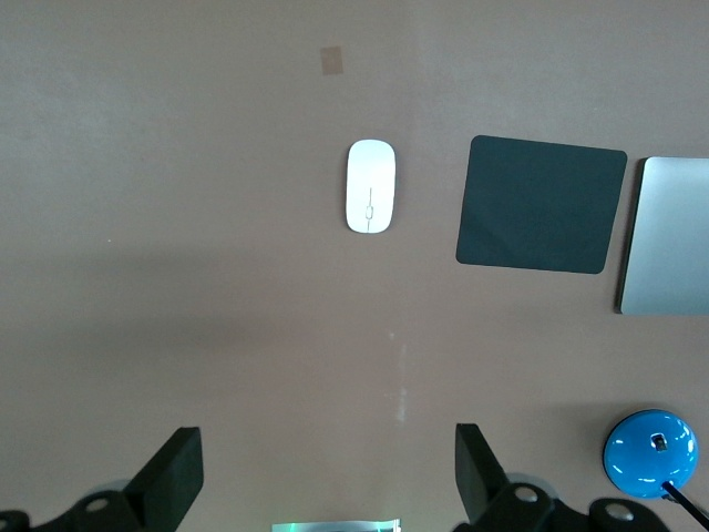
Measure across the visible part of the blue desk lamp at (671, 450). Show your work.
Real size ≈ 12.6 cm
Endpoints: (651, 497), (685, 421)
Size in pixels = √((685 − 651)² + (497 − 421)²) = 83 px
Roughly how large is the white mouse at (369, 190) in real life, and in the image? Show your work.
Real size ≈ 11.3 cm
Endpoints: (368, 233), (372, 140)
Size in pixels = √((372 − 368)² + (233 − 140)²) = 93 px
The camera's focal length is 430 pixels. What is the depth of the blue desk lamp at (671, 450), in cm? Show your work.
Depth = focal length × real size ÷ size in pixels = 430 × 12.6 ÷ 83 = 65.3 cm
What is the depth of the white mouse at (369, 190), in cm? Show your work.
Depth = focal length × real size ÷ size in pixels = 430 × 11.3 ÷ 93 = 52.2 cm
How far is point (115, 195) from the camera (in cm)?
51.5
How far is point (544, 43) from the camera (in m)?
0.511
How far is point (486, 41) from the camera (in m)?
0.506
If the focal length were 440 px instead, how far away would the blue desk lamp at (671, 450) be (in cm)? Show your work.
Depth = focal length × real size ÷ size in pixels = 440 × 12.6 ÷ 83 = 66.8 cm
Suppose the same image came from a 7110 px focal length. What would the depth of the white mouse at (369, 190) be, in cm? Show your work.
Depth = focal length × real size ÷ size in pixels = 7110 × 11.3 ÷ 93 = 863.9 cm
